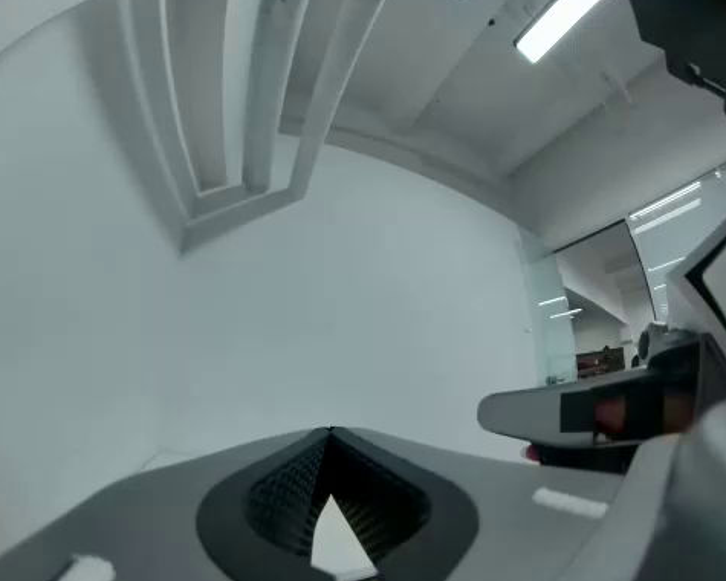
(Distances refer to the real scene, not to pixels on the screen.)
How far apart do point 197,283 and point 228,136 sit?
653 millimetres

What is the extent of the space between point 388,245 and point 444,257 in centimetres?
41.1

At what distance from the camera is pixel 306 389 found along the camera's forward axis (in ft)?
2.83

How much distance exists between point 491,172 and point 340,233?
2613 millimetres

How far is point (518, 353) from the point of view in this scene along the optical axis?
1519mm

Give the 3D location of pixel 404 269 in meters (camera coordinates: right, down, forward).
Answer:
(0.230, -0.117, 1.294)

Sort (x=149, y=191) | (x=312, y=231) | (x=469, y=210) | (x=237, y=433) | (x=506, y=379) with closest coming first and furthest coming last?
(x=149, y=191), (x=237, y=433), (x=312, y=231), (x=506, y=379), (x=469, y=210)

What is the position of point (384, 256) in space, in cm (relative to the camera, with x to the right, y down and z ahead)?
(11.7, -18.9, 126.8)

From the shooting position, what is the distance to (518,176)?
2.80 metres

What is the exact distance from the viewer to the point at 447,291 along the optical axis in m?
1.38

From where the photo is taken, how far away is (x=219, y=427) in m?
0.67

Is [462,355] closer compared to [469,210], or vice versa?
[462,355]

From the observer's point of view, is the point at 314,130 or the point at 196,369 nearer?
the point at 196,369

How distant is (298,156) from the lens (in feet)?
3.15

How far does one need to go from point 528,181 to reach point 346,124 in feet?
8.12

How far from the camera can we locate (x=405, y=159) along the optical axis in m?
1.99

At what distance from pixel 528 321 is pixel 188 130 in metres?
2.42

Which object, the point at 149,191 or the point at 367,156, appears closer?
the point at 149,191

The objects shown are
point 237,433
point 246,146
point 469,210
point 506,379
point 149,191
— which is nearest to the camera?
point 149,191

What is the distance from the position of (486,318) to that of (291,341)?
1262 millimetres

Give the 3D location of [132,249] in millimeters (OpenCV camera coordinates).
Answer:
(-627, -135, 460)

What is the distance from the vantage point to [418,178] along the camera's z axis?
168.3 cm

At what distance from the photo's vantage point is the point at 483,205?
6.508 ft
